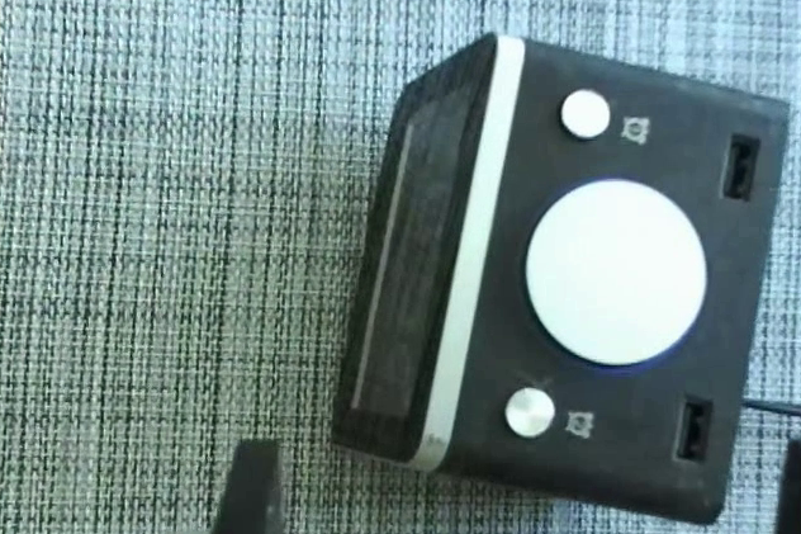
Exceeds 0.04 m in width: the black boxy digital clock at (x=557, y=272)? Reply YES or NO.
YES

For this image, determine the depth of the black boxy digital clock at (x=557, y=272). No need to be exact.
about 0.20 m

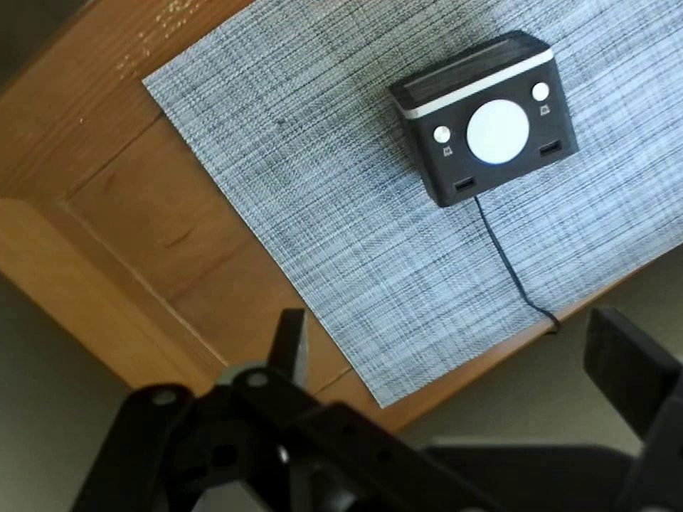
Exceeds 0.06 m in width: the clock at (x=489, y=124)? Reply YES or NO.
YES

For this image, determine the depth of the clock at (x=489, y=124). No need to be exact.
about 0.33 m

